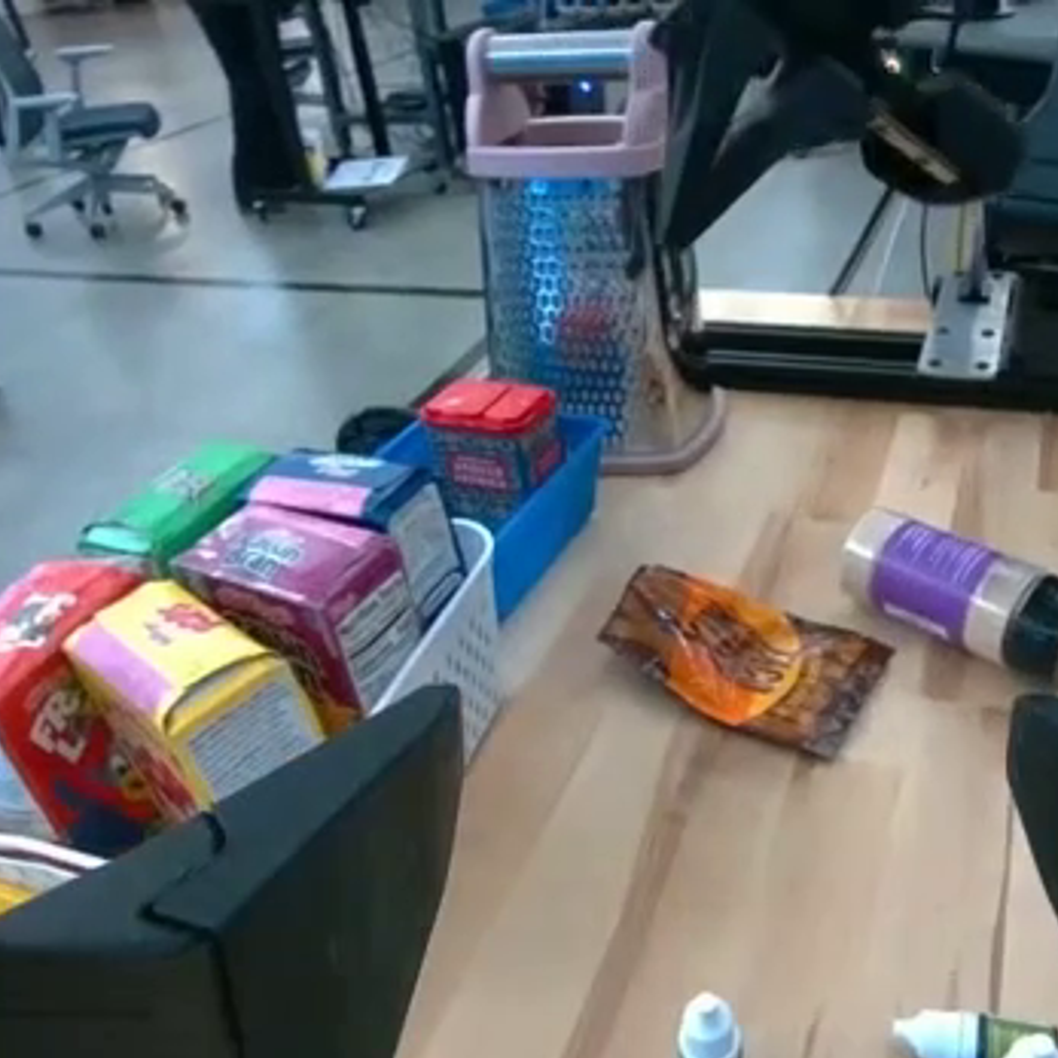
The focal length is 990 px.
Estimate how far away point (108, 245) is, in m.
4.002
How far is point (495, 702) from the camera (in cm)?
43.8
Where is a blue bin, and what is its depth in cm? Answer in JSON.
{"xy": [535, 535], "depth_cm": 51.5}
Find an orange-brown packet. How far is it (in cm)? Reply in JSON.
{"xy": [772, 672], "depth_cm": 45.0}
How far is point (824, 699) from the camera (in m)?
0.433
